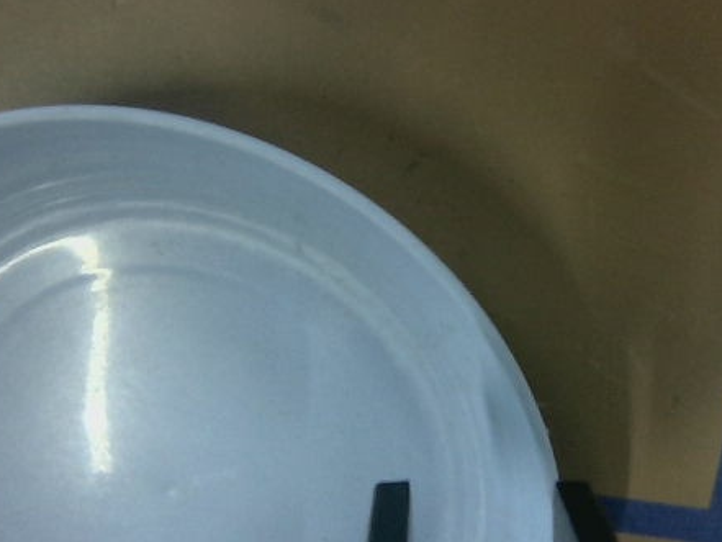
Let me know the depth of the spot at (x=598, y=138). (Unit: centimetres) That's 17 centimetres.
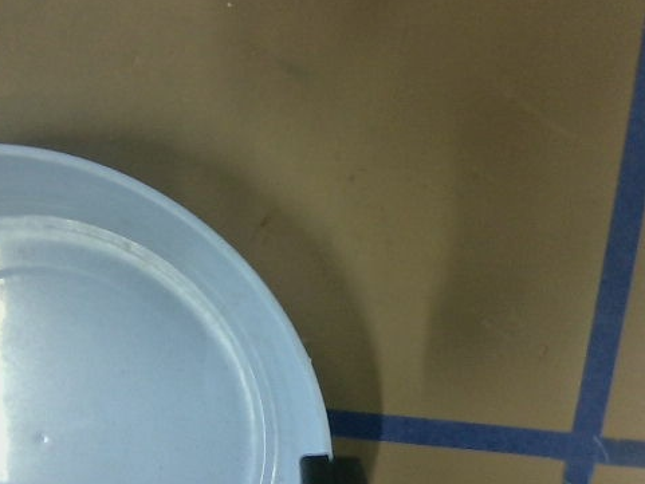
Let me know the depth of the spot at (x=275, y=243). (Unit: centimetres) That's 20 centimetres.
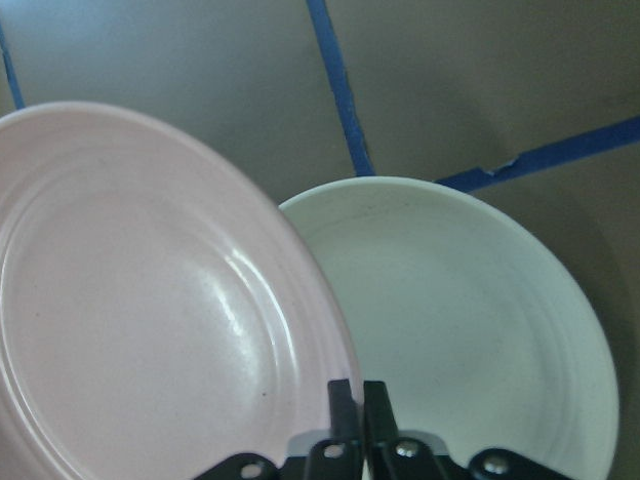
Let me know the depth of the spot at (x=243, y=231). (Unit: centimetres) That's 16 centimetres.
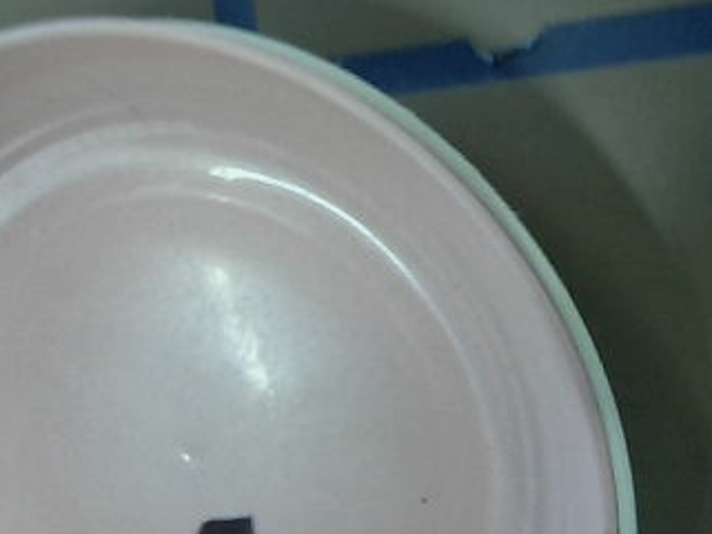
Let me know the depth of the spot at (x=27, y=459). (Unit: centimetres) That's 28 centimetres.
